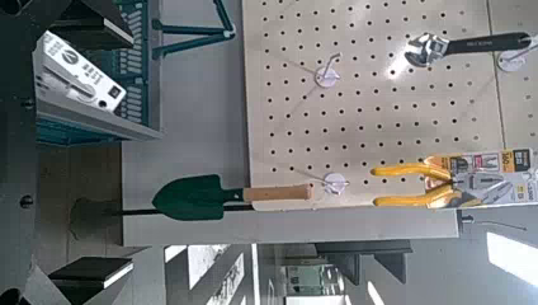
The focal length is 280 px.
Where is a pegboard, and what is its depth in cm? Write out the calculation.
Pixel: (402, 112)
Edges: (248, 105), (497, 94)
Size in the image = sqrt((497 - 248)^2 + (105 - 94)^2) = 249 px
Real size ≈ 39.4 cm
Distance = focal length * real size / size in the image = 280 * 39.4 / 249 = 44.3 cm
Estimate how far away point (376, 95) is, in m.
0.444
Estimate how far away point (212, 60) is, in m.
0.518
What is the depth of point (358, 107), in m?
0.446
